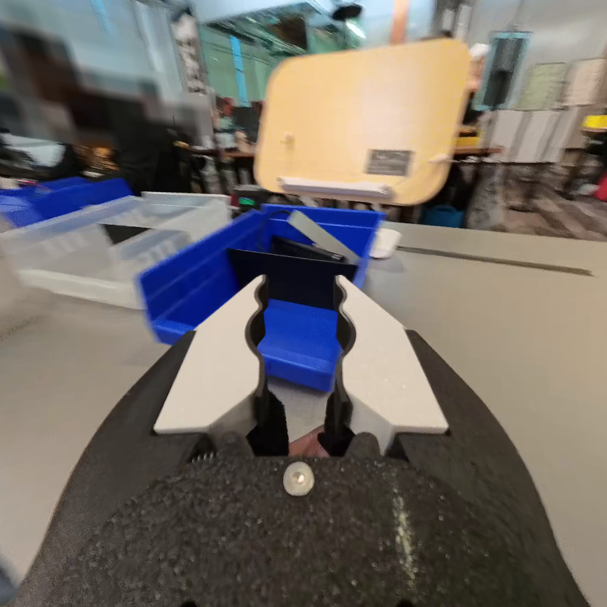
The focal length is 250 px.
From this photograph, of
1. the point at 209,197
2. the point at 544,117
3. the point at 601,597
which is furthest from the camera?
the point at 544,117

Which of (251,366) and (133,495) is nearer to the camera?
(133,495)

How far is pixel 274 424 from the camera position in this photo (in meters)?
0.226

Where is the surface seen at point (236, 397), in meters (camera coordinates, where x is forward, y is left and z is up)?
(0.069, 0.018, -0.026)

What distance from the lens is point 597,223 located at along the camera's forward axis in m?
2.437

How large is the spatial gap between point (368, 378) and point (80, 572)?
0.219 ft

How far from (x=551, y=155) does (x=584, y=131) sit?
2379 millimetres

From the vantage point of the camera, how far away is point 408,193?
405 mm

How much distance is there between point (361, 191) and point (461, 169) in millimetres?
2063

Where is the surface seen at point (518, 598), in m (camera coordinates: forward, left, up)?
(0.037, -0.031, -0.043)

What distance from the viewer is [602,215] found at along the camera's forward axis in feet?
8.558

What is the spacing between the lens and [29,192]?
31.20 inches

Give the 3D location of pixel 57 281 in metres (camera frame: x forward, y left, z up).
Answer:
(0.374, 0.361, 0.032)

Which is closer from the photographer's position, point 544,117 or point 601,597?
point 601,597

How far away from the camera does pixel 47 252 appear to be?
0.415 m

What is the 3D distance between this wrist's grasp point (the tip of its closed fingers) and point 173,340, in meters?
0.196

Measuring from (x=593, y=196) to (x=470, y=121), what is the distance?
2909 millimetres

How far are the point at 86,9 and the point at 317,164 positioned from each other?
6.361m

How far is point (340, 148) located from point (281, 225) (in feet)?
0.545

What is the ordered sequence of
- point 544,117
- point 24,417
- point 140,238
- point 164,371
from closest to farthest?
point 164,371
point 24,417
point 140,238
point 544,117

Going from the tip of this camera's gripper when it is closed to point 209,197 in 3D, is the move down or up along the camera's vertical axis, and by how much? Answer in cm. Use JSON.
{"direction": "up", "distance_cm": 20.6}

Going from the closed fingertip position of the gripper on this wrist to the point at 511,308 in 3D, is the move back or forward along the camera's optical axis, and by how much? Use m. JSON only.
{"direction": "forward", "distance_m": 0.202}

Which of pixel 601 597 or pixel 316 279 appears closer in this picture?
pixel 601 597

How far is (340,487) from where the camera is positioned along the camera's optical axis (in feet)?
0.159

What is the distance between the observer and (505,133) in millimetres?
4687

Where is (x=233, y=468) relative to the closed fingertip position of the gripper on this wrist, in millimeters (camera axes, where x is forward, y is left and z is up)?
(-101, 13, -48)

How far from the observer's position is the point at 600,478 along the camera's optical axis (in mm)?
186
